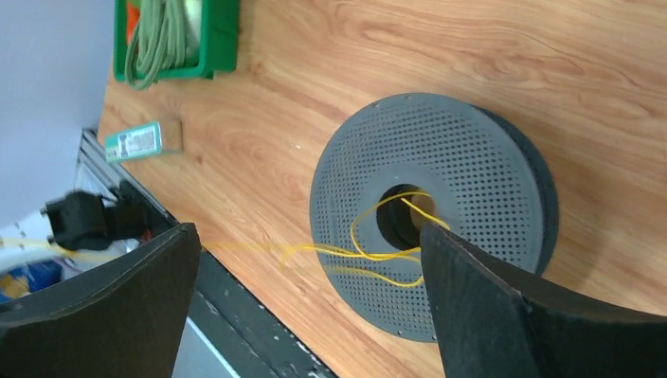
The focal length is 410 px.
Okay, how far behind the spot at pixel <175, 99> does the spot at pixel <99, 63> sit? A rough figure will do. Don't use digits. Eighteen centimetres.
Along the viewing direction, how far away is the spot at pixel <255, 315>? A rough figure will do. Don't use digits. Fifty-four centimetres.
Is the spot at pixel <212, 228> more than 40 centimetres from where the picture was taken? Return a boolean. True
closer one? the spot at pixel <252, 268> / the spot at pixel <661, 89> The spot at pixel <661, 89>.
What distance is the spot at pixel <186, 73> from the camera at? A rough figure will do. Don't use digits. Fifty-one centimetres.
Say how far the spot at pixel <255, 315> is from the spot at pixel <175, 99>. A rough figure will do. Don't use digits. Thirty-six centimetres.
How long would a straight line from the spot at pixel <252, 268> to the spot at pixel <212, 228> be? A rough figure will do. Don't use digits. Ten centimetres.
